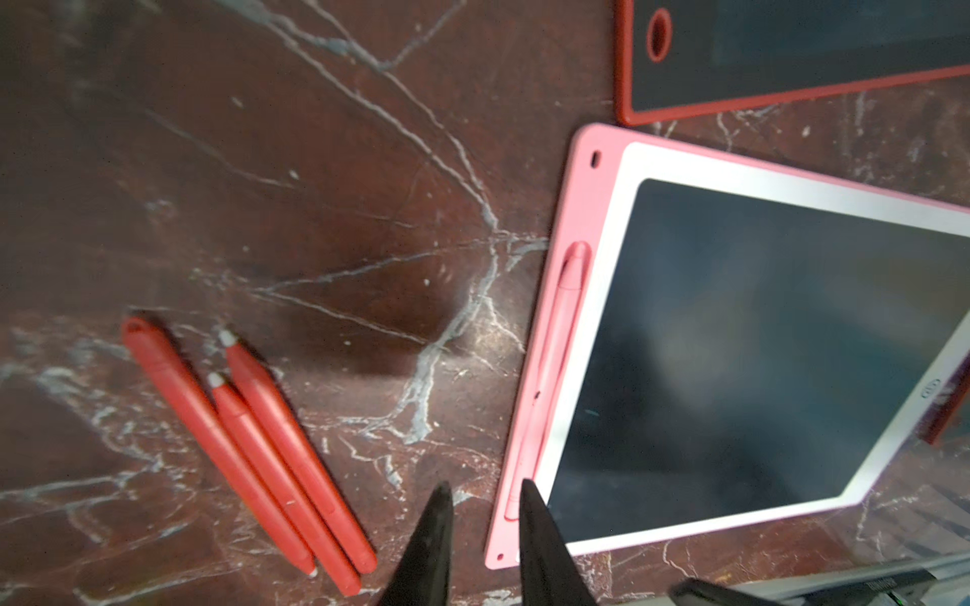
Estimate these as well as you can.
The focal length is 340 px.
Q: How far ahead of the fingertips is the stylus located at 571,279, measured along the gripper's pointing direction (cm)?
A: 4.4 cm forward.
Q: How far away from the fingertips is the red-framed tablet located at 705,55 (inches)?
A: roughly 5.3 in
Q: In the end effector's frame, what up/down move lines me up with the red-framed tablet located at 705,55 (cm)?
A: For the arm to point straight at the red-framed tablet located at 705,55, its up/down shift in the gripper frame is 10.4 cm up.
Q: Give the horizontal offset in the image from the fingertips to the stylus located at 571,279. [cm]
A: 2.9 cm right to line up with the stylus located at 571,279.
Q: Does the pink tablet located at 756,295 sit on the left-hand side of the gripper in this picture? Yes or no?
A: no
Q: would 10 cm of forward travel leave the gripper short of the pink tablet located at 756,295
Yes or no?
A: no
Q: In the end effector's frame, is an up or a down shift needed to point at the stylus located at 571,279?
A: In the gripper's frame, the vertical direction toward the stylus located at 571,279 is up.
